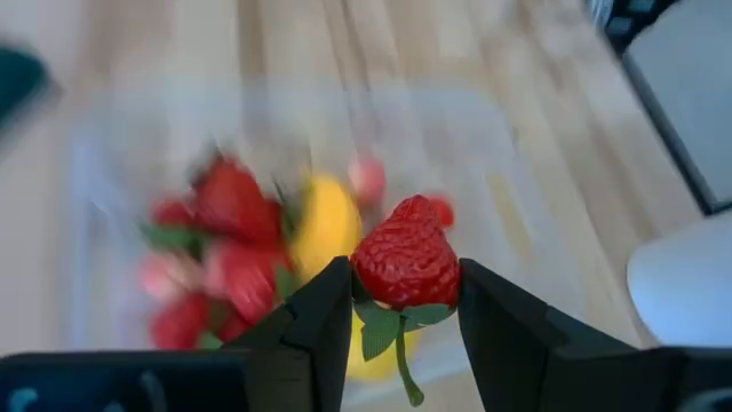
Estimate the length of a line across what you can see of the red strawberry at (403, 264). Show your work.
Physical size ≈ 2.6 cm
Edge pixels: (363, 283), (448, 244)
Size in the image = √((448 - 363)² + (283 - 244)²) = 94 px
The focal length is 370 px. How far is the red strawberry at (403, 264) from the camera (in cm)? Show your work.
Depth = focal length · physical size / size in the image = 370 · 2.6 / 94 = 10.2 cm
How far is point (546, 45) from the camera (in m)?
0.403
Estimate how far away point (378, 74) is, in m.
0.312
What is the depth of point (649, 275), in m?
0.277
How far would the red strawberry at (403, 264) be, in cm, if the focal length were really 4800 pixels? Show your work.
Depth = focal length · physical size / size in the image = 4800 · 2.6 / 94 = 132.8 cm
